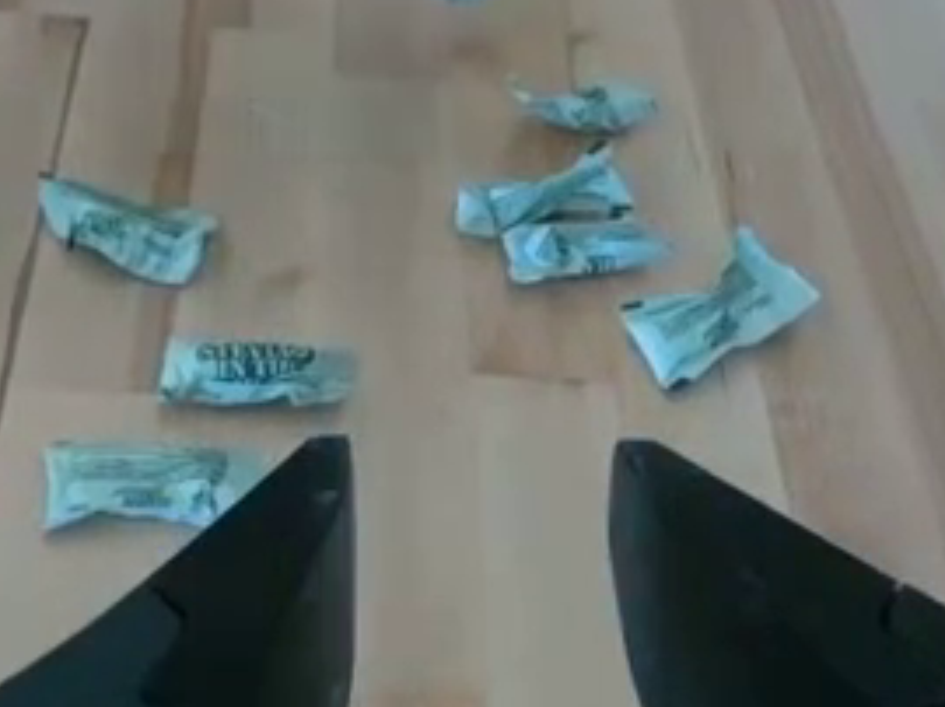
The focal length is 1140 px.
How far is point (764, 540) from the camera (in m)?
0.083
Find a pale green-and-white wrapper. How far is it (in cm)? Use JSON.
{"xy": [691, 330], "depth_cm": 34.2}
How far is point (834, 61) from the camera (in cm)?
43.7
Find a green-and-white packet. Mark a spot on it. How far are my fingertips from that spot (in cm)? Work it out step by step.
Where the fingertips would meet: pixel (489, 488), depth ~ 11.0 cm
Green-and-white packet: pixel (222, 372), depth ~ 31.1 cm
Forward = object depth - fingertip depth = 31.1 - 11.0 = 20.1 cm
Right of the fingertips ~ -5.5 cm
Down from the fingertips ~ 0.3 cm
Straight-line distance = sqrt(forward**2 + right**2 + down**2) = sqrt(20.1**2 + (-5.5)**2 + 0.3**2) = 20.8 cm
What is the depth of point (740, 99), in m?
0.417
